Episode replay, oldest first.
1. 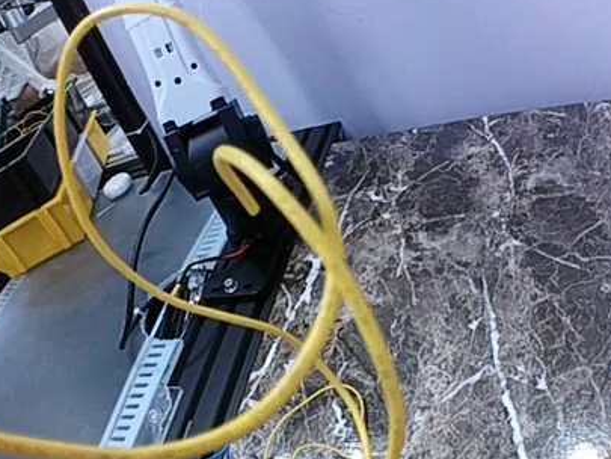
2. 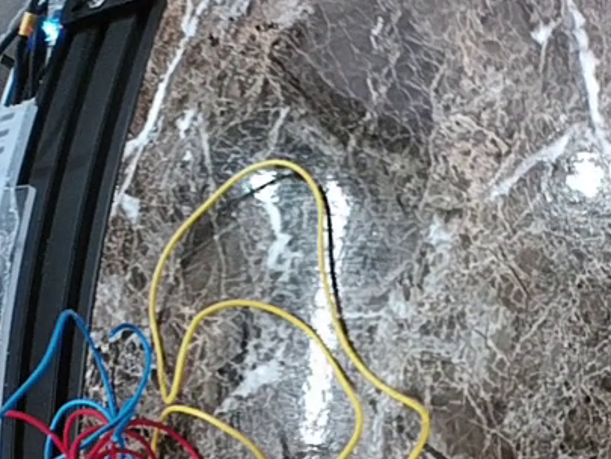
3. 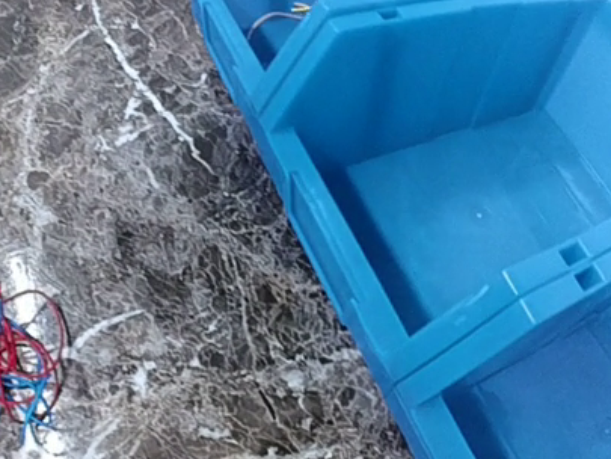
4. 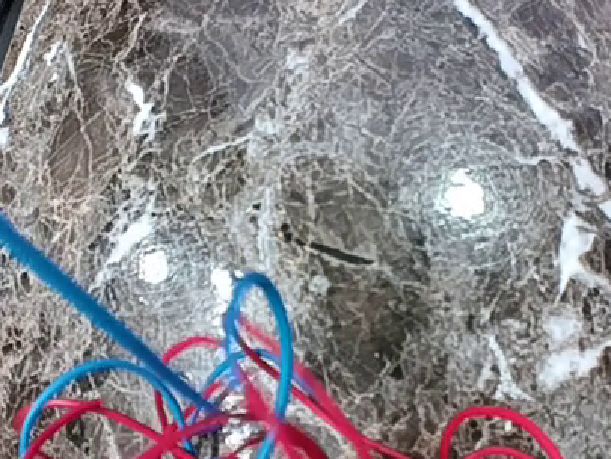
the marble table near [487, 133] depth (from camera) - 5.2 inches
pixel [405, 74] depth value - 5.7 inches
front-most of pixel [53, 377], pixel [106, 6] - pixel [53, 377]
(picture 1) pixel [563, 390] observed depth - 11.1 inches
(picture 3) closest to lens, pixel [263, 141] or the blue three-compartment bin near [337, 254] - the blue three-compartment bin near [337, 254]
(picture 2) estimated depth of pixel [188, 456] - 6.6 inches
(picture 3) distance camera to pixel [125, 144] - 12.9 inches
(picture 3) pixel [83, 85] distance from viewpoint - 14.0 inches
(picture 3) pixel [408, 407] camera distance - 7.8 inches
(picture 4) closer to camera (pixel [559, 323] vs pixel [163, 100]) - pixel [559, 323]
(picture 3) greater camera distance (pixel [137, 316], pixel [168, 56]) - pixel [168, 56]
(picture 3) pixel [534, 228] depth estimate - 12.0 inches
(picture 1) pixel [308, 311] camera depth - 16.7 inches
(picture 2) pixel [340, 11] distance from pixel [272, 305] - 4.6 inches
